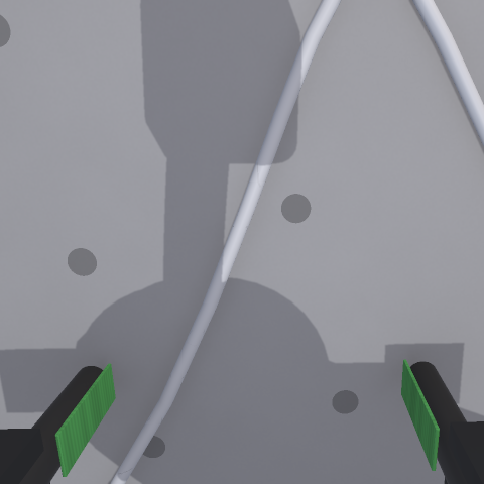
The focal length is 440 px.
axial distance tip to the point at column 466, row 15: 0.6 cm
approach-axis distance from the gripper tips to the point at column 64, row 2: 0.5 cm
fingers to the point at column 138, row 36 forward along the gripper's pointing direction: 0.5 cm
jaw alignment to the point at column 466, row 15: right: 5.2 cm and up: 9.6 cm
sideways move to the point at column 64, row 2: left: 4.4 cm
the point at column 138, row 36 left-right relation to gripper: left
